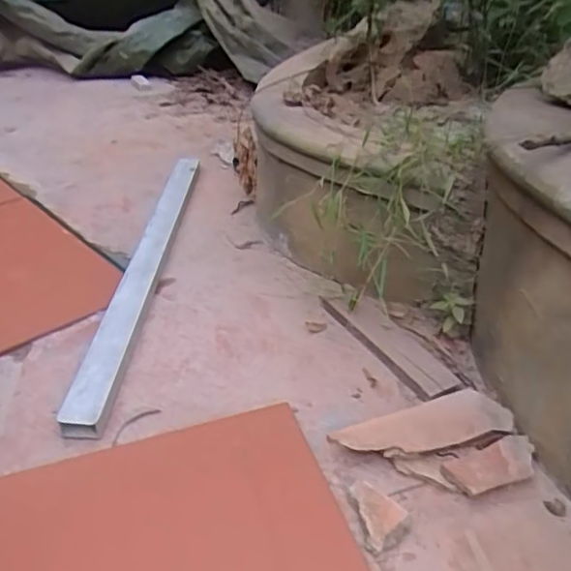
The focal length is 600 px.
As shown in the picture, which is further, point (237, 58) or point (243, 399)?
point (237, 58)

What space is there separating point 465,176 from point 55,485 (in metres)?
0.635

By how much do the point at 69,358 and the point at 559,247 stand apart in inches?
25.71

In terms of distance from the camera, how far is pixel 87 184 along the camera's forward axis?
1477 mm

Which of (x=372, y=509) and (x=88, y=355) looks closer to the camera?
(x=372, y=509)

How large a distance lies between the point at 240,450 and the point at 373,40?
0.887 meters

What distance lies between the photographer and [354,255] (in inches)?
35.62

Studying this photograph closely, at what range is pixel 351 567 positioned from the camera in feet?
1.882

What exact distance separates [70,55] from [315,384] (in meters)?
2.244

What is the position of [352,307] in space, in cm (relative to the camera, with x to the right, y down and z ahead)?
(10.0, 3.3, 90.3)

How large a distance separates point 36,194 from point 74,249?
32.3 centimetres

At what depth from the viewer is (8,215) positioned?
50.65 inches

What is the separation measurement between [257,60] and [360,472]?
1.784 metres

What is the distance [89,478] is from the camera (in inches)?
25.91

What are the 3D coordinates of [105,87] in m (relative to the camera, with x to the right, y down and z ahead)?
(-0.699, -0.766, 2.341)

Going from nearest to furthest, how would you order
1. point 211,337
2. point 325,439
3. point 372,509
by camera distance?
point 372,509, point 325,439, point 211,337

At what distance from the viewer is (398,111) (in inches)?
43.58

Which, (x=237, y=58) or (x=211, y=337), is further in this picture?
(x=237, y=58)

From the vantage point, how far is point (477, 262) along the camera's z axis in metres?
0.823

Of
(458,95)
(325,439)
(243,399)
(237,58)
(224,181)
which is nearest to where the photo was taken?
(325,439)

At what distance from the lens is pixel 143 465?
2.227 ft

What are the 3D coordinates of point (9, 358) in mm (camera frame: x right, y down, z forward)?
(-391, 103, 856)

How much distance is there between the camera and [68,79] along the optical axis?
2.432 meters
